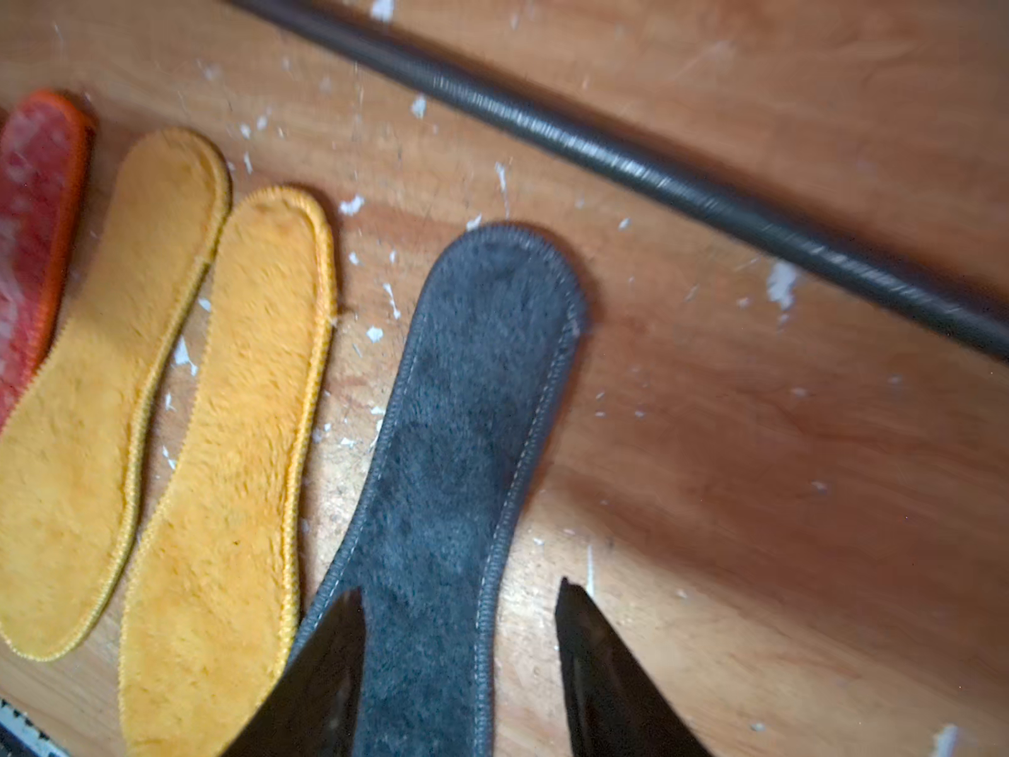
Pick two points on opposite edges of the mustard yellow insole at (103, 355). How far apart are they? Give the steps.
True size: about 23.9 cm
Opposite edges: (18, 652), (169, 130)
Apparent size = sqrt((169 - 18)^2 + (652 - 130)^2) = 543 px
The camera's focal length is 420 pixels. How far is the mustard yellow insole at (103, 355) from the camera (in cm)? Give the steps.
Depth = focal length * true size / apparent size = 420 * 23.9 / 543 = 18.5 cm
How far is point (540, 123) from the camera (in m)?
0.150
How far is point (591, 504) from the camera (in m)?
0.149
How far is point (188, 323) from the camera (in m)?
0.193
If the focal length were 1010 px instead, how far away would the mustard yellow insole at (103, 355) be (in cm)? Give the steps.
Depth = focal length * true size / apparent size = 1010 * 23.9 / 543 = 44.5 cm
